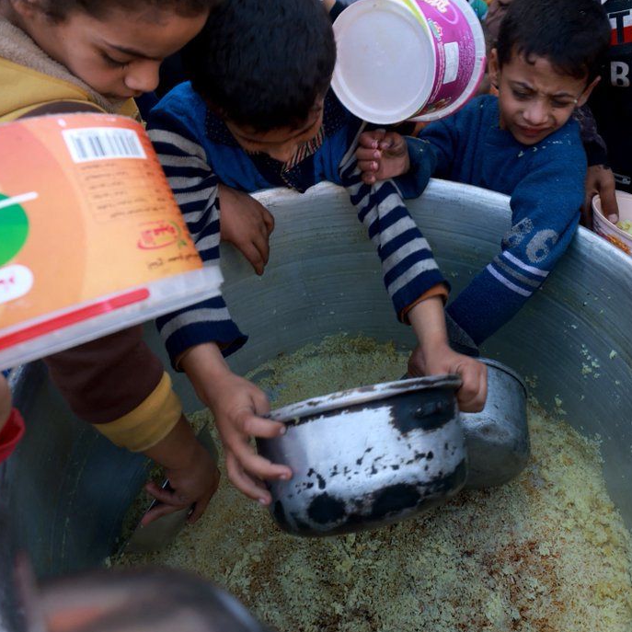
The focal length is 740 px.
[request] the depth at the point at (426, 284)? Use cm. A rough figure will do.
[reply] I'd estimate 96cm.
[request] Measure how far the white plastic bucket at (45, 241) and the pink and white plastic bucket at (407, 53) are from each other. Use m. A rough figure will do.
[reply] Around 0.58m.
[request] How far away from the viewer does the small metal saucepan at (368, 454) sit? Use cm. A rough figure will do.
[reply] That's 74cm.
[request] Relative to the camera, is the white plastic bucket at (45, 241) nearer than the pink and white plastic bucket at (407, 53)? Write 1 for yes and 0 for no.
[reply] 1
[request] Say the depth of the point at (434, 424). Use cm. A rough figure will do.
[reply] Roughly 77cm.
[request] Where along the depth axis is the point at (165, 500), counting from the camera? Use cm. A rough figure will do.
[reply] Looks like 91cm.
